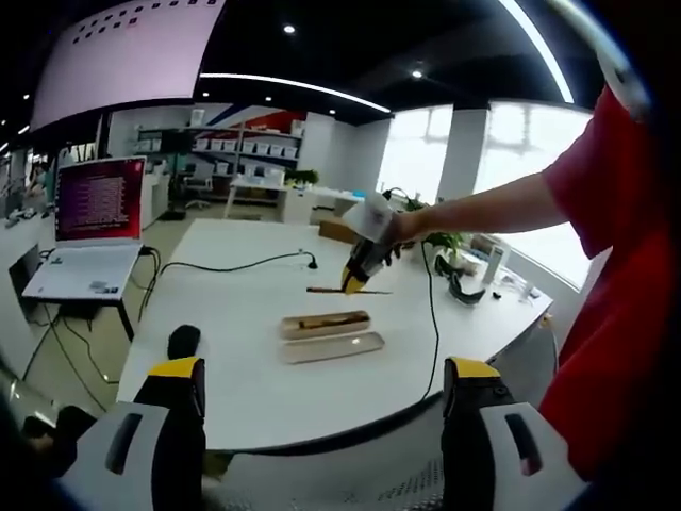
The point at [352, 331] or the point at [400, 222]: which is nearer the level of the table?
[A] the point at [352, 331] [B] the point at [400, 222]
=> A
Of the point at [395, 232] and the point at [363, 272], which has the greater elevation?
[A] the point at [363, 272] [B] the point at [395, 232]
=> B
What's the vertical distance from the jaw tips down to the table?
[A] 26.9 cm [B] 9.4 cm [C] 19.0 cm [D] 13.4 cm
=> A
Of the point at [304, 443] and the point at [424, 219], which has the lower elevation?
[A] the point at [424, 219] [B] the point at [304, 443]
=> B
